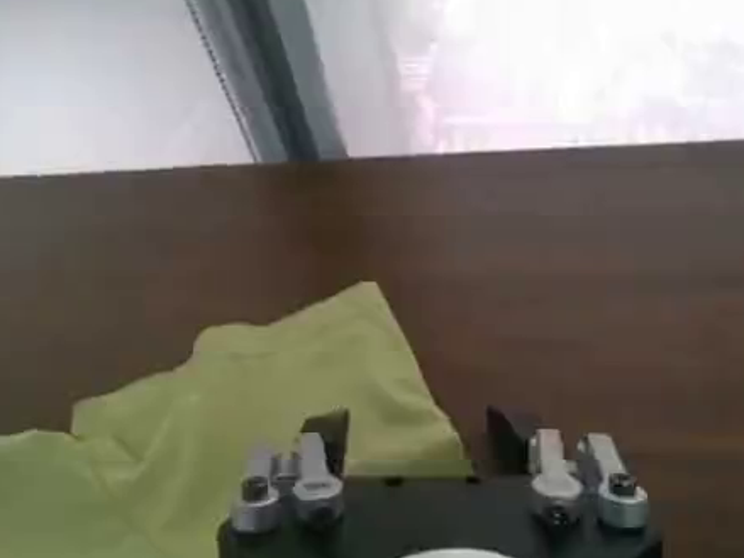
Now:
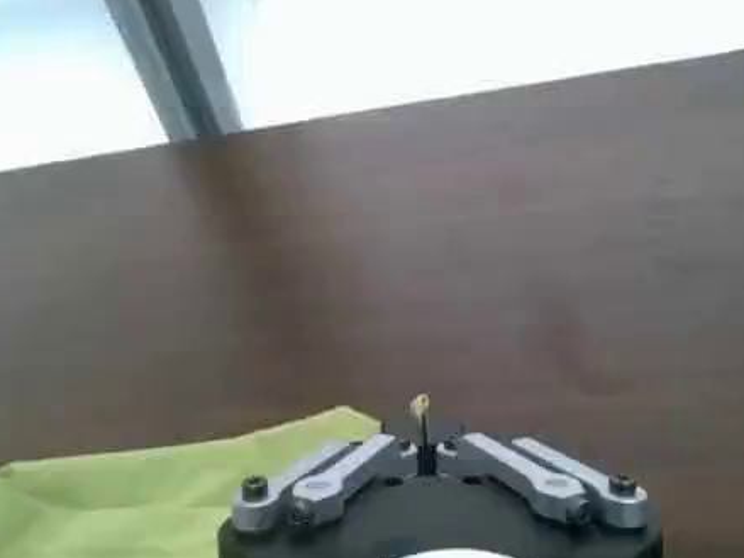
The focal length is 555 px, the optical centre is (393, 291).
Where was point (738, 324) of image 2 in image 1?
out of view
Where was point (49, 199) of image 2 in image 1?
[91, 238]
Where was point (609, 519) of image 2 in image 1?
on the gripper
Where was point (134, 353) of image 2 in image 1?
out of view
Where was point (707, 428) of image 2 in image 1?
out of view
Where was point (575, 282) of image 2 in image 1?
out of view
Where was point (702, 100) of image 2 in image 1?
out of view
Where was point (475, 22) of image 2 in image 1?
out of view
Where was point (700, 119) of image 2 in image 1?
out of view
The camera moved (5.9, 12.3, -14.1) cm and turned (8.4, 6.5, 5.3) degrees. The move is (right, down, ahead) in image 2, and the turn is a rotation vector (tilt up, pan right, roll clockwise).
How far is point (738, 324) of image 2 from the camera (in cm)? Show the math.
Match in image 1: out of view, so can't triangulate
Depth ~ 24.3 cm
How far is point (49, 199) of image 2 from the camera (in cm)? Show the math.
Match in image 1: (91, 238)
Lens distortion: small
Corrected for the turn = (91, 238) rotated by (-8.4, -6.5, -5.3) degrees = (3, 352)
Shift in y = 352 - 199 = 153 px
Pixels from centre = 352 - 291 = 61 px
Depth = (focal length * move down - pixels from centre * move ahead) / shift = (555 * 12.3 - 61 * (-14.1)) / 153 = (6826.5 - (-860.1)) / 153 = 7686.6 / 153 = 50.2 cm
